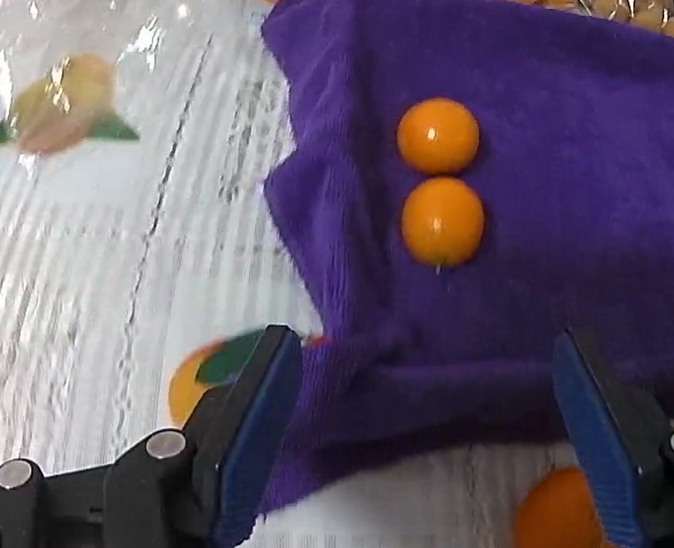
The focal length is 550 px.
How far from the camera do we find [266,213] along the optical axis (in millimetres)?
224

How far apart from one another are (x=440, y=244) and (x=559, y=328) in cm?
6.0

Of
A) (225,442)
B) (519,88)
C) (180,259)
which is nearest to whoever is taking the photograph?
(225,442)

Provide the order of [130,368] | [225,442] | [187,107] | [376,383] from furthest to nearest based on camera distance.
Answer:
[187,107] → [130,368] → [376,383] → [225,442]

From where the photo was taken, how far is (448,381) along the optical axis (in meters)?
0.157

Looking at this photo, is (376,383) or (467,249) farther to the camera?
(467,249)

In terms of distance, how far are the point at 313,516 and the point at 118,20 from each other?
24.1 centimetres

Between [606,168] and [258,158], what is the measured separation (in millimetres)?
170

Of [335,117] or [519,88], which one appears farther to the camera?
[519,88]

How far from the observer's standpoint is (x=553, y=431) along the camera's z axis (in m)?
0.179

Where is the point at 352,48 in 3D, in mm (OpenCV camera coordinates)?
(5, -99, 228)

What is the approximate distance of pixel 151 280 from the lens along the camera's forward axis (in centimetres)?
20.4

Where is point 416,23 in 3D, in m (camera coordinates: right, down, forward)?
(0.038, -0.127, 0.256)

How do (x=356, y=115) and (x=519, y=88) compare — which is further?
(x=519, y=88)

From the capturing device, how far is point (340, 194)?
187 mm

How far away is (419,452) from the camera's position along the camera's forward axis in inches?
7.07

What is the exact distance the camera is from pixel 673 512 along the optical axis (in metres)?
0.059

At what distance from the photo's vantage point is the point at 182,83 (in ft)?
0.841

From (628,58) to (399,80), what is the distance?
0.146m

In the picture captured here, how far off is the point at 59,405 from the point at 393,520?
122mm

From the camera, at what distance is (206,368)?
0.189 metres

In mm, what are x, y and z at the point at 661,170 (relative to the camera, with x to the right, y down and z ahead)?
(171, -51, 250)

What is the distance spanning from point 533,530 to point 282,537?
79mm
